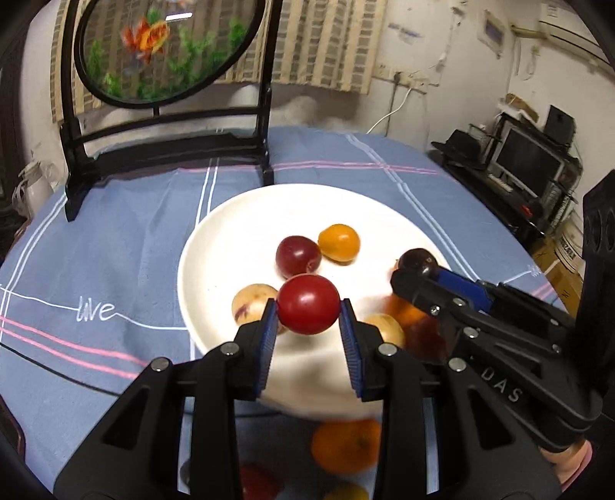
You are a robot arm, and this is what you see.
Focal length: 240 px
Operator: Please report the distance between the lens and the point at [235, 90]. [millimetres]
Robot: 778 millimetres
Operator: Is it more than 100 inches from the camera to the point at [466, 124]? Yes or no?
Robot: No
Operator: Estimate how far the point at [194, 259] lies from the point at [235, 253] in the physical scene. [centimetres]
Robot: 4.6 centimetres
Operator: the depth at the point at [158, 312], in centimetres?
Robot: 16.7 centimetres
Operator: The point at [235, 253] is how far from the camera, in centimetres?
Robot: 21.8 centimetres
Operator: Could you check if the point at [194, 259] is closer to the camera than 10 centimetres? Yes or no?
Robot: No
